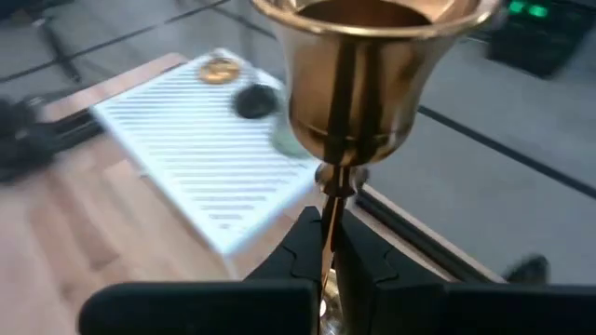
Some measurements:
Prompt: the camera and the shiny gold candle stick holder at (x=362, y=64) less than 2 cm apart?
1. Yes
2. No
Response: 2

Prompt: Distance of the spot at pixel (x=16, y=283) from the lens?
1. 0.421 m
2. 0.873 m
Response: 1

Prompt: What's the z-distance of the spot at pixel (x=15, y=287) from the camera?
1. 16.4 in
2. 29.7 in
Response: 1

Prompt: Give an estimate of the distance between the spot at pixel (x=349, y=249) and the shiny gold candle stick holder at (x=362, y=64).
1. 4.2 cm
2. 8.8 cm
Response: 1

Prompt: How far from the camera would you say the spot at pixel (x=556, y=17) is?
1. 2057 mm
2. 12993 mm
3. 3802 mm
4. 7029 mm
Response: 1

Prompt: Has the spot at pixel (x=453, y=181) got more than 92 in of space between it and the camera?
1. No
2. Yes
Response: 1

